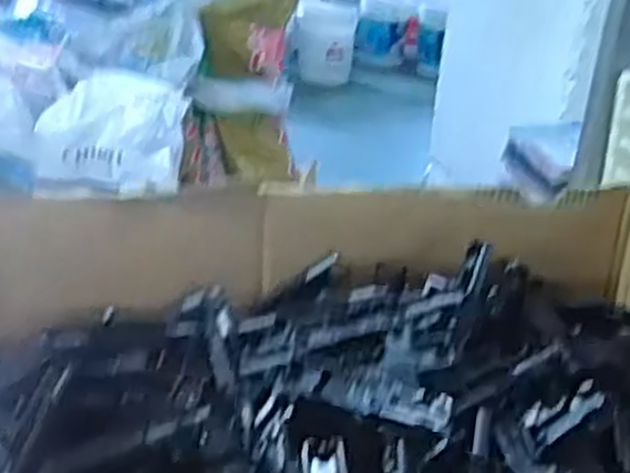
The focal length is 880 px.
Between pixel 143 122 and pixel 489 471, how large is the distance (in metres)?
1.551

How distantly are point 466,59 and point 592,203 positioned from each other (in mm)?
1129

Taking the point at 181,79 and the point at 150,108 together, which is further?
the point at 181,79

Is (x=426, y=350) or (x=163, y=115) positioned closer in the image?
(x=426, y=350)

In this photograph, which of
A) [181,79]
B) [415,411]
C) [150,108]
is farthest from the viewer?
[181,79]

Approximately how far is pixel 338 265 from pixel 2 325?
0.231 m

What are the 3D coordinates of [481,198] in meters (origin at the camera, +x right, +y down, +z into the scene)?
(0.127, -0.029, 0.664)

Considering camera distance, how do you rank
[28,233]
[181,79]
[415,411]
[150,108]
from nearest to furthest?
[415,411]
[28,233]
[150,108]
[181,79]

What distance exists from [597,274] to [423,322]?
8.30 inches

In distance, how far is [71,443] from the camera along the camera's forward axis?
52.2 centimetres

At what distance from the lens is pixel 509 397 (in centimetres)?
54.0

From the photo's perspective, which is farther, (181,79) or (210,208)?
(181,79)

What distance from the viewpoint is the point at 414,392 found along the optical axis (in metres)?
0.536

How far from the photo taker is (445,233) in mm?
659

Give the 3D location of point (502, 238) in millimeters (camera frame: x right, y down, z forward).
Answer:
(148, 2, 687)

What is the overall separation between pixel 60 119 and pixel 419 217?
1429 millimetres

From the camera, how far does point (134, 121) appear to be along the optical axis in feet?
6.310

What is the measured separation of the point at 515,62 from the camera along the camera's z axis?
158.6 cm

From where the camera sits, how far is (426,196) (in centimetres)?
65.4

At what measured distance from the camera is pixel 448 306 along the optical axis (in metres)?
0.596

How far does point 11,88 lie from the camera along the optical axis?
6.985 feet

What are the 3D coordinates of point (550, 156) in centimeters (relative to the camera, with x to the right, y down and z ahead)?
(36.0, -12.2, 131.8)

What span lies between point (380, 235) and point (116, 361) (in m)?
0.208
